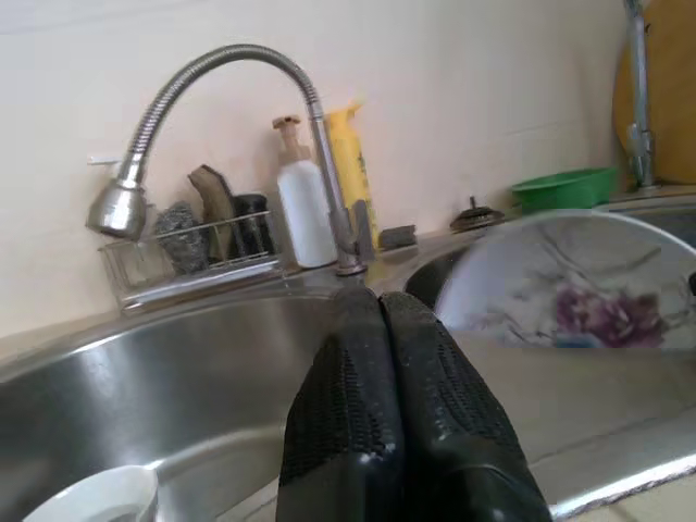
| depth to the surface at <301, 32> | 56 centimetres |
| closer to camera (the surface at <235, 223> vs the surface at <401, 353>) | the surface at <401, 353> |
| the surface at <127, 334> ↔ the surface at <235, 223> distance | 17 centimetres |
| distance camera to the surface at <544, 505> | 6 centimetres |
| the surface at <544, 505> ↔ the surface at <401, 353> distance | 3 centimetres |
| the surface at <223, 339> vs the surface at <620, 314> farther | the surface at <223, 339> |
